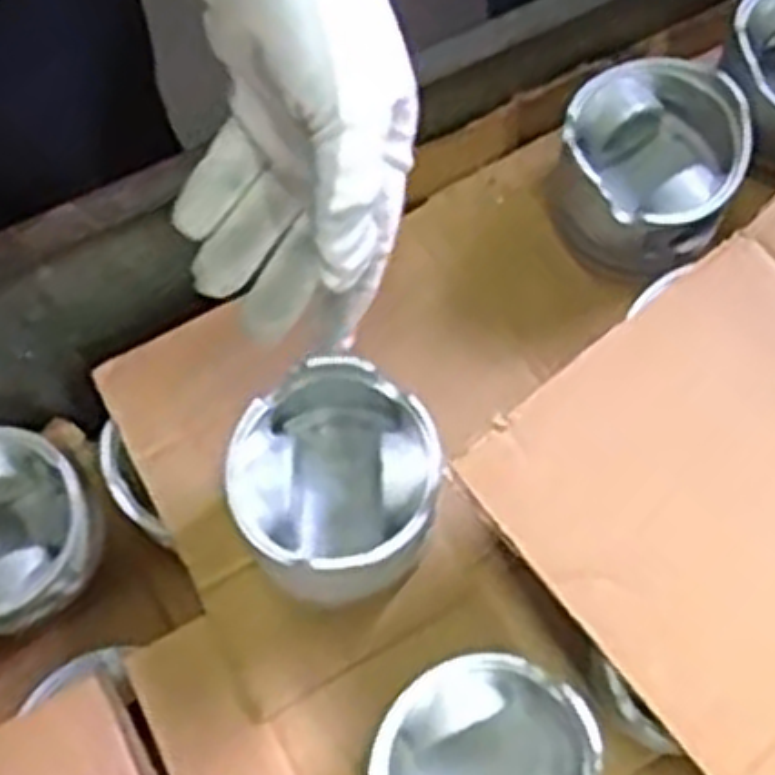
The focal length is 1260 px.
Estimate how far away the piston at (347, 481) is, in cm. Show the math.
Edges: (333, 356), (333, 608)
Physical span ≈ 11.7 cm
Span in the image = 608 - 356 = 252 px
Distance = focal length * physical span / span in the image = 1260 * 11.7 / 252 = 58.5 cm
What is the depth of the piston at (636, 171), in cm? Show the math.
Edges: (648, 57), (648, 284)
Physical span ≈ 11.9 cm
Span in the image = 284 - 57 = 227 px
Distance = focal length * physical span / span in the image = 1260 * 11.9 / 227 = 66.1 cm
